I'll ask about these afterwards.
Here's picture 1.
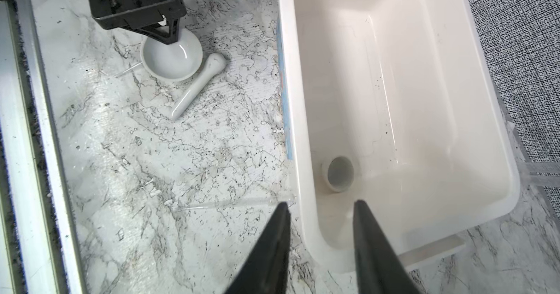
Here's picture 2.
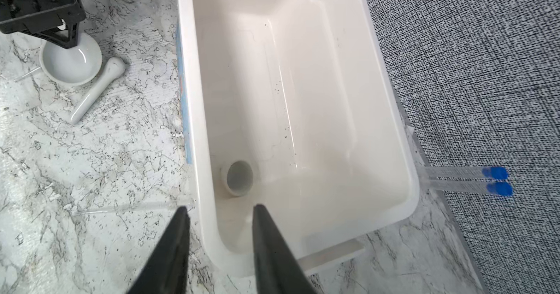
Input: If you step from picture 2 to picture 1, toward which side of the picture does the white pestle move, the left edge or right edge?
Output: Right edge.
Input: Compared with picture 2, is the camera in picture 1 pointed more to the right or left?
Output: Left.
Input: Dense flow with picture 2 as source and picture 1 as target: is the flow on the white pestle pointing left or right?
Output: Right.
